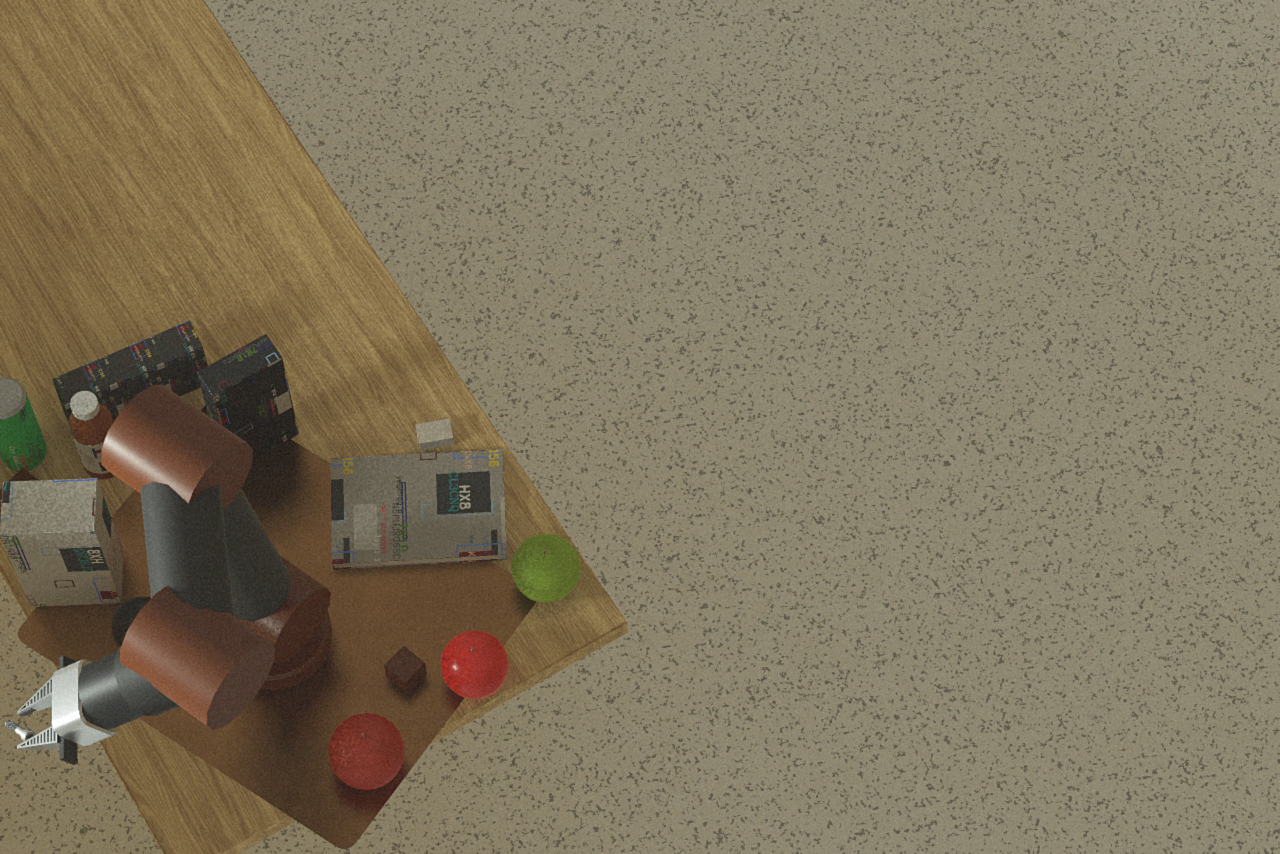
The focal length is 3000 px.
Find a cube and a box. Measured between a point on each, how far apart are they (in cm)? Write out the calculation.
Cube: at (405, 669), depth ≈ 326.5 cm
Box: at (138, 370), depth ≈ 338.2 cm
Gap across the image ≈ 45.1 cm
Depth gap = 338.2 - 326.5 = 11.7 cm
Straight-line distance = √(gap across the image² + depth gap²) = √(45.1² + 11.7²) = 46.6 cm
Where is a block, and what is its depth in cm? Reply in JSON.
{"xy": [434, 434], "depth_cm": 341.8}
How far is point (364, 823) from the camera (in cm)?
321.5
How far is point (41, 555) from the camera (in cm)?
322.4
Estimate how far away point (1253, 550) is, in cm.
405.5
